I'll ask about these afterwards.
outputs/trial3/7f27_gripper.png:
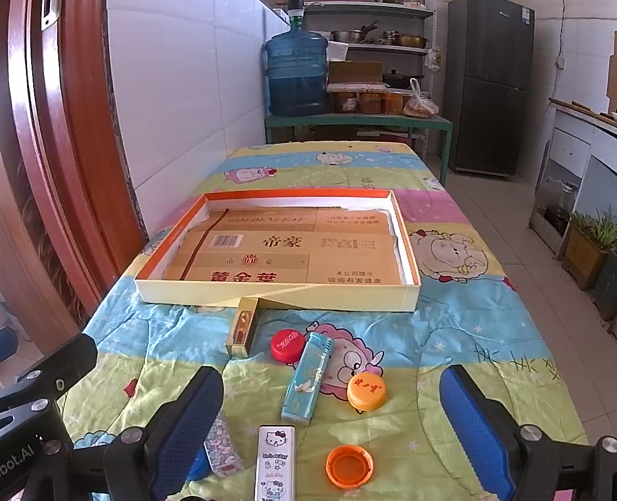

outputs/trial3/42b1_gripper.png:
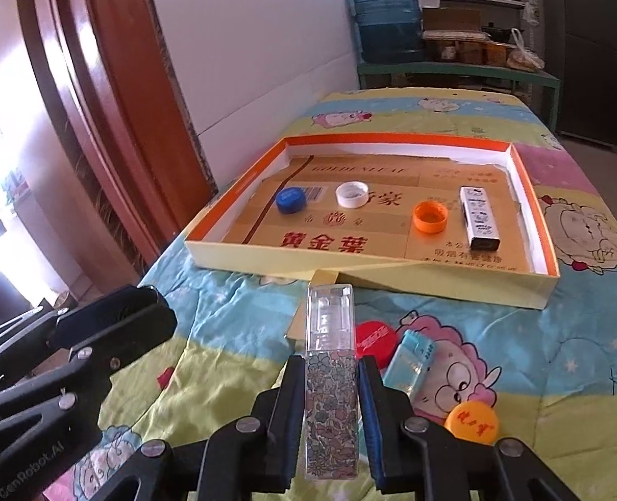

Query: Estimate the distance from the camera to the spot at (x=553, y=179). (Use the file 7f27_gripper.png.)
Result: 1250 mm.
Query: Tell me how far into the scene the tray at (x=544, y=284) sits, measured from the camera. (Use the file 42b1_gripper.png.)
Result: 159 mm.
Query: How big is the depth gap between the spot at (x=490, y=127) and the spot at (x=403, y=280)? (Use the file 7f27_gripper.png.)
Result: 1597 mm.
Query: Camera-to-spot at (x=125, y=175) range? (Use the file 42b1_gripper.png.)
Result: 352 mm.
